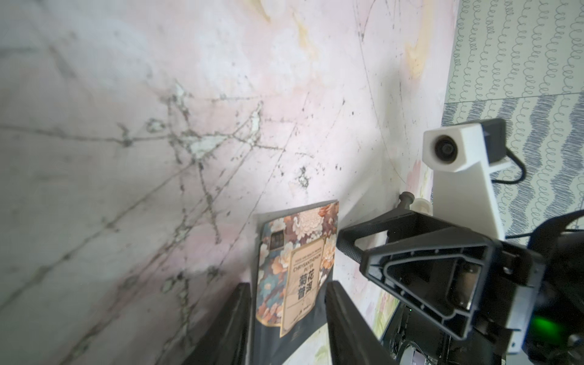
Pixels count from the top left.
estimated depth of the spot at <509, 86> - 49.2 centimeters.
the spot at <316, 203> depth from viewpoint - 13.5 centimeters.
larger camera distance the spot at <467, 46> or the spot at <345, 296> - The spot at <467, 46>.
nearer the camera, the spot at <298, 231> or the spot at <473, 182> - The spot at <298, 231>.
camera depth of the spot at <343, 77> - 13.9 centimeters.
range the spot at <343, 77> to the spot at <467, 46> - 64.1 centimeters.
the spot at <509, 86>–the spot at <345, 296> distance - 70.2 centimeters.
